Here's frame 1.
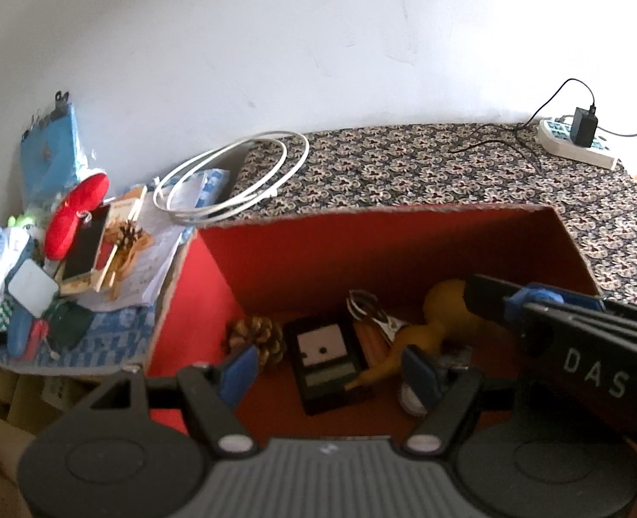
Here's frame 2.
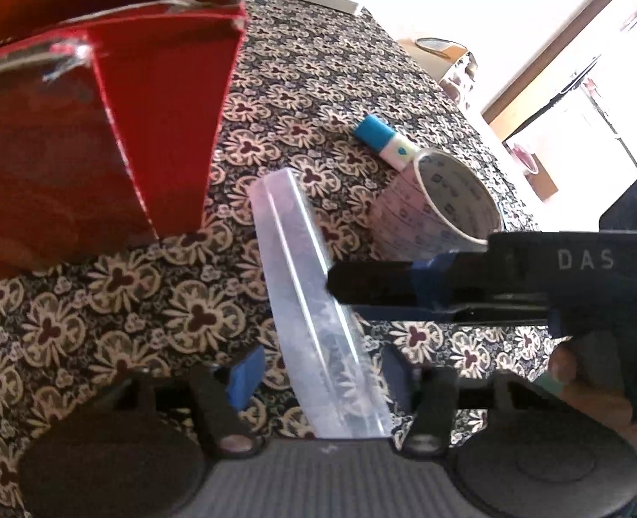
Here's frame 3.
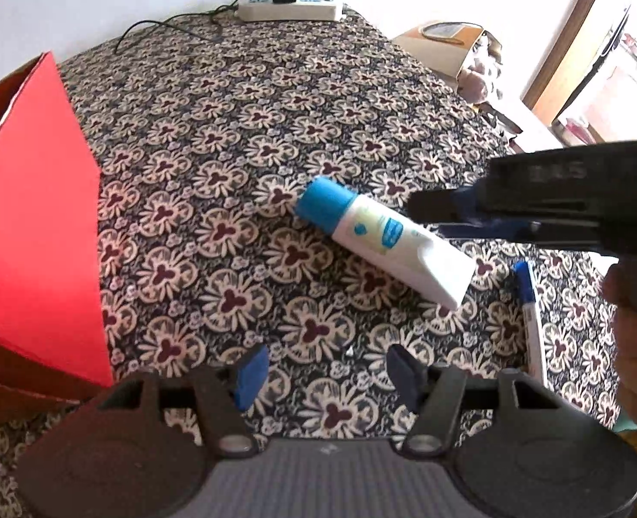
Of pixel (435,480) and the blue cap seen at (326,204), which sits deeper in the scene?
The blue cap seen at (326,204)
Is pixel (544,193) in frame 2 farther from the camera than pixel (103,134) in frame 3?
Yes
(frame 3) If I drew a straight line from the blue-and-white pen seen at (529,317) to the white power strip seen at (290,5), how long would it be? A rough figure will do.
Around 50 cm
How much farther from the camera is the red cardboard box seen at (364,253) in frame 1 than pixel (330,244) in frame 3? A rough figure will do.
5 cm
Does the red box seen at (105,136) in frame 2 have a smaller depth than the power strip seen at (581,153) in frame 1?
Yes
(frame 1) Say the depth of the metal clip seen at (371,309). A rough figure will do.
Around 28 cm
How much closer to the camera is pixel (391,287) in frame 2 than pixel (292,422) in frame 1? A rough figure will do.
13 cm
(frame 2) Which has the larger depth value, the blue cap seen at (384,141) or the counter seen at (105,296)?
The blue cap
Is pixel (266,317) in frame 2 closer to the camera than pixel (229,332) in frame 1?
Yes
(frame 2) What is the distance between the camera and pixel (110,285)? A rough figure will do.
Around 14 cm
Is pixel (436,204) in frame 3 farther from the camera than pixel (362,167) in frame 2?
No
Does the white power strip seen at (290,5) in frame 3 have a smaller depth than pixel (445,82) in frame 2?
Yes
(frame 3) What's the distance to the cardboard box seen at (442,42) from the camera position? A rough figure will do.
Around 46 cm
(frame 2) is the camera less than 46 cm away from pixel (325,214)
Yes
